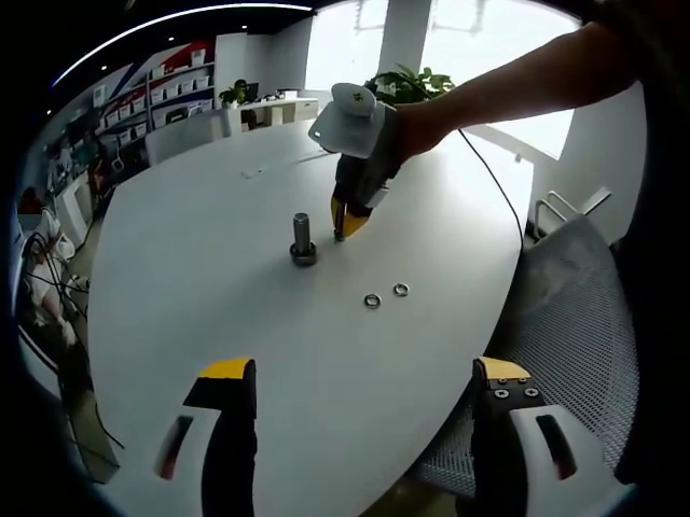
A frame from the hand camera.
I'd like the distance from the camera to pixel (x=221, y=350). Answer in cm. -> I'd say 19.3 cm.
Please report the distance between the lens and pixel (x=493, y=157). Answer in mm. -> Looks like 1038 mm.
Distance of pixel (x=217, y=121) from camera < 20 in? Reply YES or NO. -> NO
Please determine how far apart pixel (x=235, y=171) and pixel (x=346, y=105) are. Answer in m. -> About 0.477 m, straight-line.
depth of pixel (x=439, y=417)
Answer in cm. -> I'd estimate 17.0 cm.
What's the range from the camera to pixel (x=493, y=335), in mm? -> About 250 mm.
